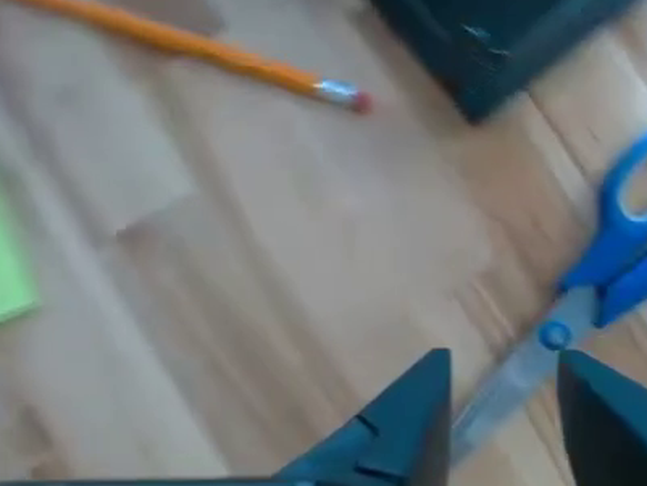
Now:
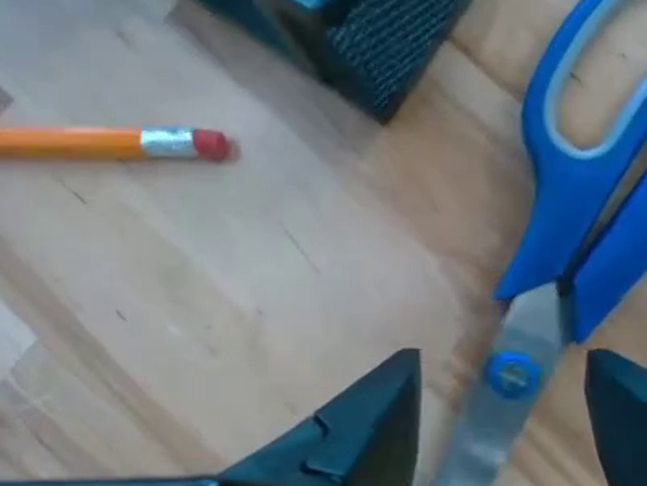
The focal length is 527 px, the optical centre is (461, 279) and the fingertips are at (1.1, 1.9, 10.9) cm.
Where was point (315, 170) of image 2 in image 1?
[420, 140]
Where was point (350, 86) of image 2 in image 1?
[459, 95]
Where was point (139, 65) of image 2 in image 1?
[320, 35]
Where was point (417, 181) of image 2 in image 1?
[484, 173]
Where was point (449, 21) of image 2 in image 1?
[526, 78]
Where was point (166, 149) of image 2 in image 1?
[330, 95]
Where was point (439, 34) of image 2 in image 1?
[518, 83]
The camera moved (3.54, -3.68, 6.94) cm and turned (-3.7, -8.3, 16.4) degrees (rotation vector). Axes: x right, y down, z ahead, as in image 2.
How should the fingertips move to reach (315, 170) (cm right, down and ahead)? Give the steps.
Same point in image 1: (420, 140)
Lens distortion: small
With the camera's turn undone = (420, 140) rotated by (3.7, 8.3, -16.4) degrees = (452, 111)
Shift in x = 452 − 315 = 137 px
Pixels from centre = 452 − 461 = -9 px
Depth = (focal length × move right − pixels from centre × move ahead) ÷ shift = (527 × 3.54 − (-9) × 6.94) ÷ 137 = (1865.58 − (-62.46)) ÷ 137 = 1928.04 ÷ 137 = 14.1 cm
Right of the camera = (x − centre x) × depth ÷ focal length = (315 − 461) × 14.1 ÷ 527 = -3.9 cm
Down from the camera = (y − centre y) × depth ÷ focal length = (170 − 279) × 14.1 ÷ 527 = -2.9 cm
From the fingertips = (right, down, depth) − fingertips = (-3.9, -2.9, 14.1) − (1.1, 1.9, 10.9) = (-5.0, -4.8, 3.2) cm
Is that point where the fingertips would close? no
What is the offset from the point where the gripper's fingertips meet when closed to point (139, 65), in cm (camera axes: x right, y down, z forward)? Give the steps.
Same point in image 1: (320, 35)
Lens distortion: small
With the camera's turn undone = (320, 35) rotated by (3.7, 8.3, -16.4) degrees = (329, 42)
Shift in x = 329 − 139 = 190 px
Pixels from centre = 329 − 461 = -132 px
Depth = (focal length × move right − pixels from centre × move ahead) ÷ shift = (527 × 3.54 − (-132) × 6.94) ÷ 190 = (1865.58 − (-916.08)) ÷ 190 = 2781.66 ÷ 190 = 14.6 cm
Right of the camera = (x − centre x) × depth ÷ focal length = (139 − 461) × 14.6 ÷ 527 = -8.9 cm
Down from the camera = (y − centre y) × depth ÷ focal length = (65 − 279) × 14.6 ÷ 527 = -5.9 cm
From the fingertips = (right, down, depth) − fingertips = (-8.9, -5.9, 14.6) − (1.1, 1.9, 10.9) = (-10.0, -7.8, 3.7) cm
Is that point where the fingertips would close? no
